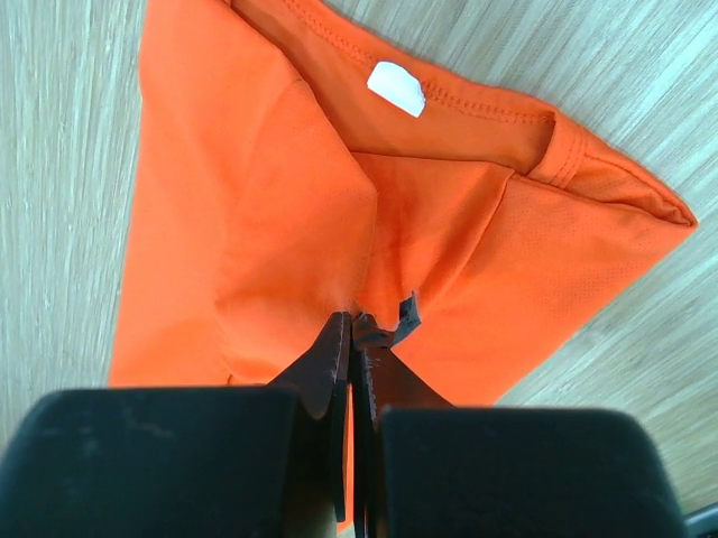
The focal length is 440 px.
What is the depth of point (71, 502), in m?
0.029
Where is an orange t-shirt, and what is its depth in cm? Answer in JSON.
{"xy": [297, 201], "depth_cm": 19.4}
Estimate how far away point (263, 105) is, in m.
0.204
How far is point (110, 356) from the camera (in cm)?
37.5
